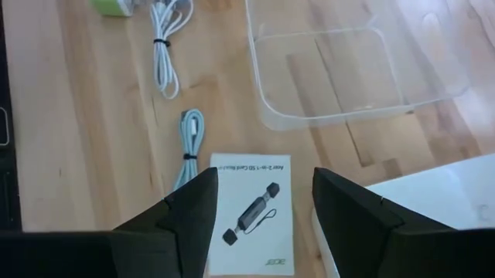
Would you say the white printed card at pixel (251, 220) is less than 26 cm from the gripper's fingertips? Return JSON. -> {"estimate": true}
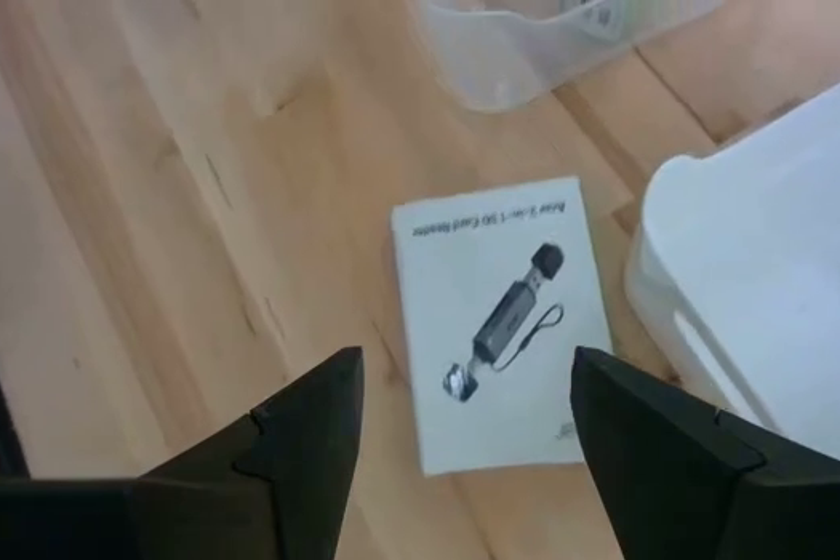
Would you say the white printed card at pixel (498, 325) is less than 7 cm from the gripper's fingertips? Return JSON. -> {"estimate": false}
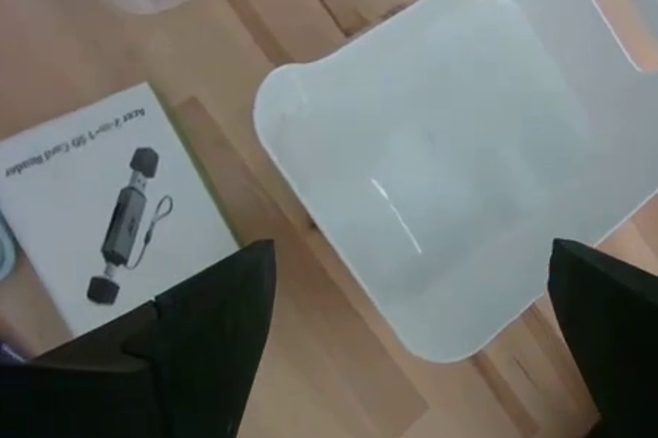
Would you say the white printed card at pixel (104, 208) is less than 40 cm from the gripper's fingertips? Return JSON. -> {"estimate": true}
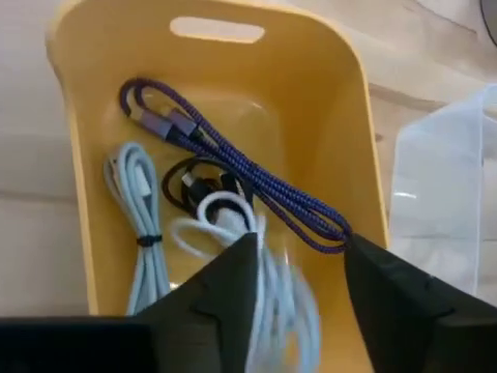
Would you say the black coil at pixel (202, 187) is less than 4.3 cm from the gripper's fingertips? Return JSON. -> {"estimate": false}
